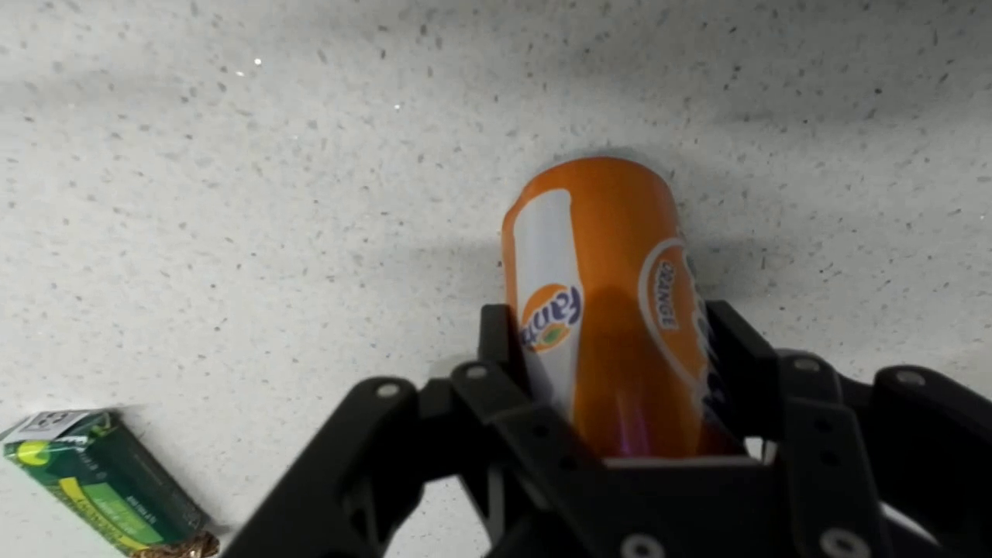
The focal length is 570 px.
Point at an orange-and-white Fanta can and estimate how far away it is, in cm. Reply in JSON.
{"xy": [604, 301], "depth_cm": 14.4}
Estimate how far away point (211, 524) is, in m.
0.325
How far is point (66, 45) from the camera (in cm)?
16.3
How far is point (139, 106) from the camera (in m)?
0.175
